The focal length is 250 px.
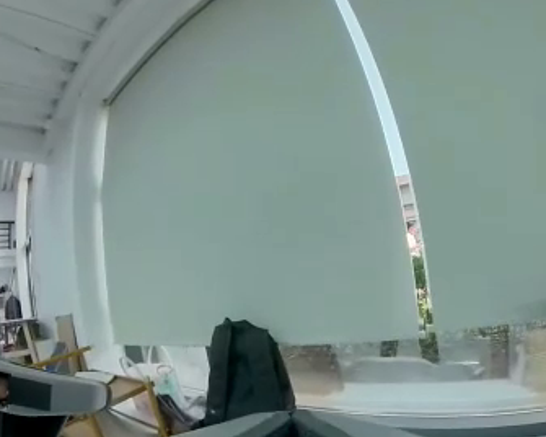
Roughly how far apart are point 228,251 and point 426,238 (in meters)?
0.673

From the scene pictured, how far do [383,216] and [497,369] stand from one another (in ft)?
2.274

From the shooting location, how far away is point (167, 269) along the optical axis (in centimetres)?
111.2

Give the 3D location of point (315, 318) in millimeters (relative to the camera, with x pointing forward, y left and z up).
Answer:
(718, -133, -313)

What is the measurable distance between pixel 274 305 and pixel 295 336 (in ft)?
0.424

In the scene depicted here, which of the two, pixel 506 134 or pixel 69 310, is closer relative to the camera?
pixel 506 134

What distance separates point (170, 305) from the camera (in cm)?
107.2

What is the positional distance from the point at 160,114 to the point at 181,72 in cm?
25.4

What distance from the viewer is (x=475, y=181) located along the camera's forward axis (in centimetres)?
51.4

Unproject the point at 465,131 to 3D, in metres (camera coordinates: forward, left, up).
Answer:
(0.545, -0.488, 0.258)

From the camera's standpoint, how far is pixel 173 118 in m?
1.245

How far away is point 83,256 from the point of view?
1.417m

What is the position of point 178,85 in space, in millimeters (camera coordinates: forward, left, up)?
(1280, 501, 723)

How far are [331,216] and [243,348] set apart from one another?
1.705 ft

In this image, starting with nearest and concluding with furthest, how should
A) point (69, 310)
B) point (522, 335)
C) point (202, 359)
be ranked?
point (522, 335)
point (202, 359)
point (69, 310)

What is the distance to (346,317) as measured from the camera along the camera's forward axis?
0.672 metres

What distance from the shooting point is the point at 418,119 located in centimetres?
62.0

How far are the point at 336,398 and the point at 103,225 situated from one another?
1.751 m

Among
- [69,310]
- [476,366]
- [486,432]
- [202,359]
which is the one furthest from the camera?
[69,310]

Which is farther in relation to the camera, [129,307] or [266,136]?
[129,307]

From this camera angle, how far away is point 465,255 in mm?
498

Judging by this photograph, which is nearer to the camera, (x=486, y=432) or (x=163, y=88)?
(x=486, y=432)

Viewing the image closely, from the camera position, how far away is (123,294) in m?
1.319
